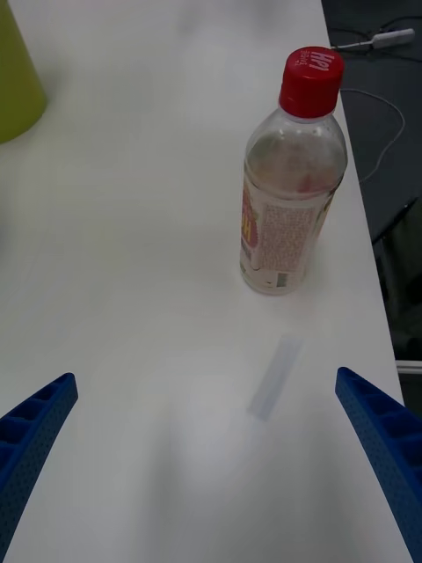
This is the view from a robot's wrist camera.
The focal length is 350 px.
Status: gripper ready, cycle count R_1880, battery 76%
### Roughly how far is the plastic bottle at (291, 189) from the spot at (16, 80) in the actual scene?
0.421 m

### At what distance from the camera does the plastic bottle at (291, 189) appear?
0.218 m

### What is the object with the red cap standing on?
It is standing on a white tabletop.

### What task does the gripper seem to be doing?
It seems to be moving in to pick up a bottle.

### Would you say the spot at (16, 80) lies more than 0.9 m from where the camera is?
nope

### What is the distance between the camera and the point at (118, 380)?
0.313 m

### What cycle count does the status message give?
R_1880

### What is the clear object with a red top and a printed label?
A plastic bottle

